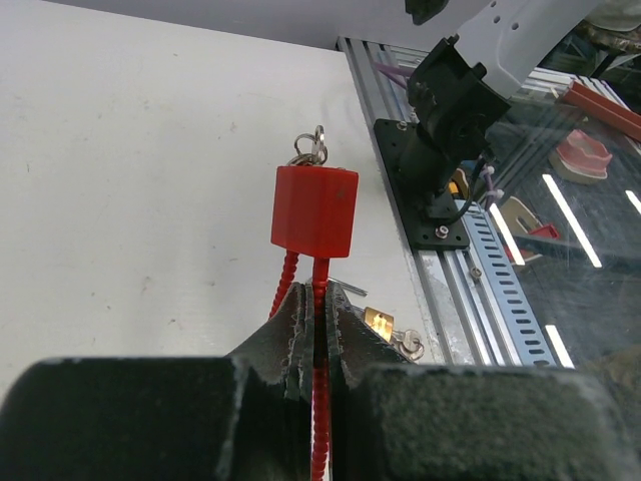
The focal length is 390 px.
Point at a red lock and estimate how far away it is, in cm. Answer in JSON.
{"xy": [314, 199], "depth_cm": 13.2}
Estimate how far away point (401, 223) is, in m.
0.418
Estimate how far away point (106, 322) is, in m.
0.286
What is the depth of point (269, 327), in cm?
9.8
